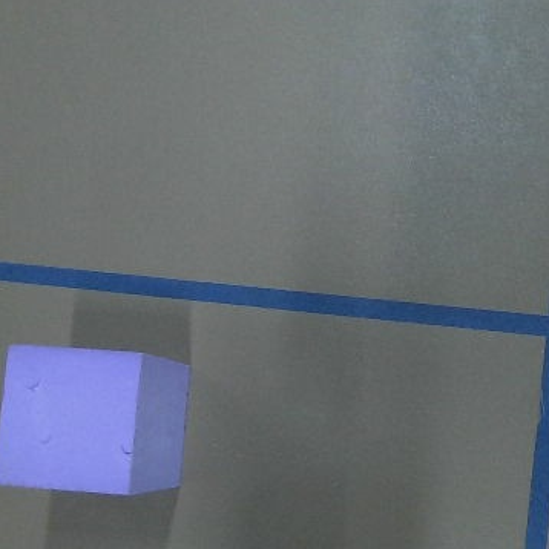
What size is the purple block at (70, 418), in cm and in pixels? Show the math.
Real span ≈ 8.3 cm
Opposite edges: (2, 412), (185, 429)
Span in the image = √((185 − 2)² + (429 − 412)²) = 184 px
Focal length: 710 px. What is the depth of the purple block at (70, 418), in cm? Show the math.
Depth = focal length × real span ÷ span in the image = 710 × 8.3 ÷ 184 = 32.0 cm
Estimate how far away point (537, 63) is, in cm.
35.9
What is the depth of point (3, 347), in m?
0.375
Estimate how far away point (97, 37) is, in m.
0.387
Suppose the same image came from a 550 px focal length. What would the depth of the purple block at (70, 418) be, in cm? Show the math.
Depth = focal length × real span ÷ span in the image = 550 × 8.3 ÷ 184 = 24.8 cm
